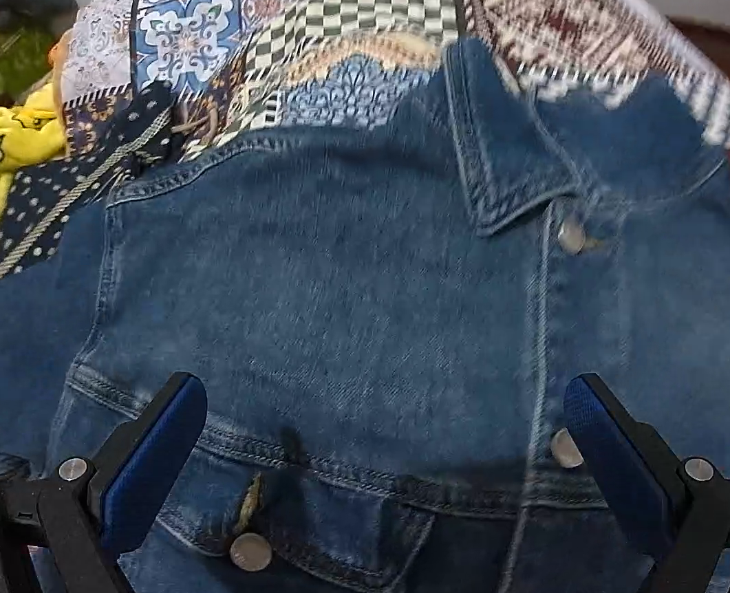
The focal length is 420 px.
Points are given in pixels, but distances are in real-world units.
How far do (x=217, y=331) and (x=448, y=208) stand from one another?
123 millimetres

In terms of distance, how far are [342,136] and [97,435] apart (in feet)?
0.64

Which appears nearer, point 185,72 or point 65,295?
point 65,295

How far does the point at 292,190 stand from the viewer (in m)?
0.20

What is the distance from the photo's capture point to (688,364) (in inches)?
5.59

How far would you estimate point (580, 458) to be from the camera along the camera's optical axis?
0.433ft

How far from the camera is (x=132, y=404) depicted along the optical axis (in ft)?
0.57

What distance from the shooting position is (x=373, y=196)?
200 mm

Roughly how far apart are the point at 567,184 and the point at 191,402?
0.621 feet

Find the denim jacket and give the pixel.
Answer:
[367,302]

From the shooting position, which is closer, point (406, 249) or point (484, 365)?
point (484, 365)

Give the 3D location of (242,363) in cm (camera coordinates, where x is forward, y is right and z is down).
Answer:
(17.6, -5.3, 2.9)

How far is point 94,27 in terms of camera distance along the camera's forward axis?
0.37 meters

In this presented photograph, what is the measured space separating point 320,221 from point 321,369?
73 millimetres

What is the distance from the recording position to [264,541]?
0.14 meters

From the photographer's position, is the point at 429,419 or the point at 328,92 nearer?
the point at 429,419

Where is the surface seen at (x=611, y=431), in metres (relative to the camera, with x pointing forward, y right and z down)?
(0.079, 0.054, 0.031)

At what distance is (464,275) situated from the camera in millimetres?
182
